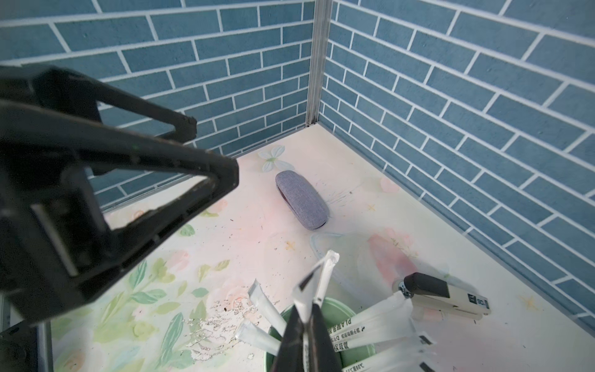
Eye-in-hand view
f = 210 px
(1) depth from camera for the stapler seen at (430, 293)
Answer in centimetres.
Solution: Approximately 34.7 cm.
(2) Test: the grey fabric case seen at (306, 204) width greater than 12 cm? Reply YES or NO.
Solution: NO.
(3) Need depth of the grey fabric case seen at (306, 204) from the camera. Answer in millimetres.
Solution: Approximately 454 mm.
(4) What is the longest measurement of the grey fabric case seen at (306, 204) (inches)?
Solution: Approximately 6.0 in.
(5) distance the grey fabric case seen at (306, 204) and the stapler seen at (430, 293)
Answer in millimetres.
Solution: Approximately 263 mm.
